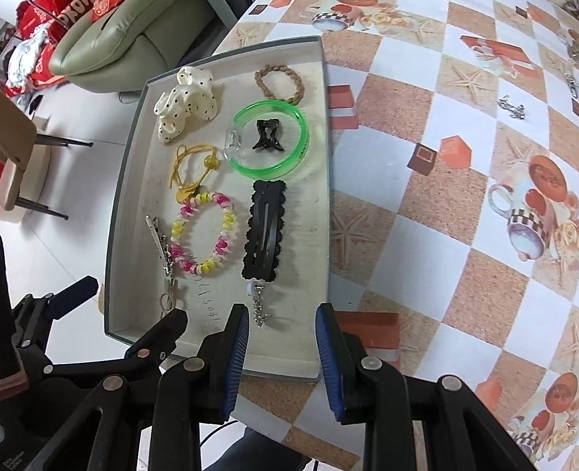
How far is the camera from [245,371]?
18.0cm

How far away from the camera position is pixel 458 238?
185 millimetres

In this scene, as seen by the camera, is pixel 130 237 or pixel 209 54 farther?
pixel 209 54

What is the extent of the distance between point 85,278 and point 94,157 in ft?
4.697

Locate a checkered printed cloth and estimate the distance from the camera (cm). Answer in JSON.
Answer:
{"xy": [466, 163], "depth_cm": 19.1}

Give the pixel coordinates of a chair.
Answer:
(8, 149)

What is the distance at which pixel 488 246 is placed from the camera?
0.176 metres

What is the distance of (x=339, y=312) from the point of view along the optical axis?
20.3 cm

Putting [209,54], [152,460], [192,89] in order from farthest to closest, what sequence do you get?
[209,54], [192,89], [152,460]

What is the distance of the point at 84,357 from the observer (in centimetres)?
101.0

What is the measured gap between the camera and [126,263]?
248mm

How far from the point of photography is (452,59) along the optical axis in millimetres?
204

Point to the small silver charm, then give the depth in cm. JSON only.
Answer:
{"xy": [257, 305], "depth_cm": 21.1}

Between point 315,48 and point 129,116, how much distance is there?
132.8 centimetres

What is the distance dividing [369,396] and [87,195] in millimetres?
1568

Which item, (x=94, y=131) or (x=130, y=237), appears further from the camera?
(x=94, y=131)

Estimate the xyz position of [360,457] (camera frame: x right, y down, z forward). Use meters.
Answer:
(0.062, 0.185, 0.168)

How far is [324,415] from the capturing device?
0.186 meters

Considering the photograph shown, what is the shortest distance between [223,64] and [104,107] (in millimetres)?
1589

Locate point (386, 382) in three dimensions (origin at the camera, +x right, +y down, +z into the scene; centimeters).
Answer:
(2.9, 4.3, 6.9)
